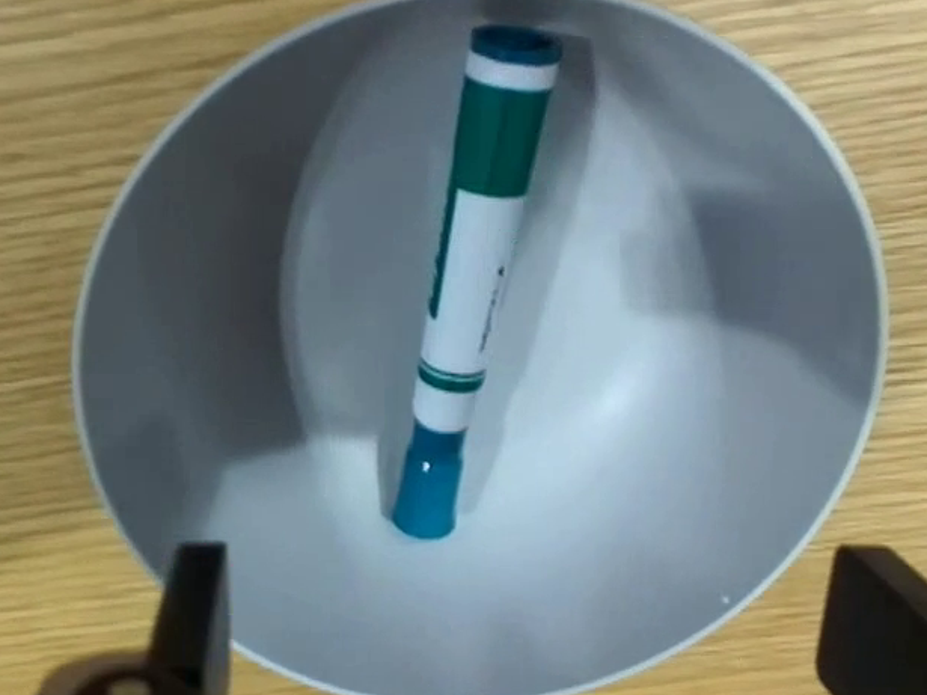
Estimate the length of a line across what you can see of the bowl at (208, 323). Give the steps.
Physical span: about 16.8 cm
Opposite edges: (76, 404), (883, 289)
Span in the image = sqrt((883 - 76)^2 + (404 - 289)^2) = 815 px
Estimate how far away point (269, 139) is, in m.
0.260
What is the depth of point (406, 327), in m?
0.298
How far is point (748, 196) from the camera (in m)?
0.251
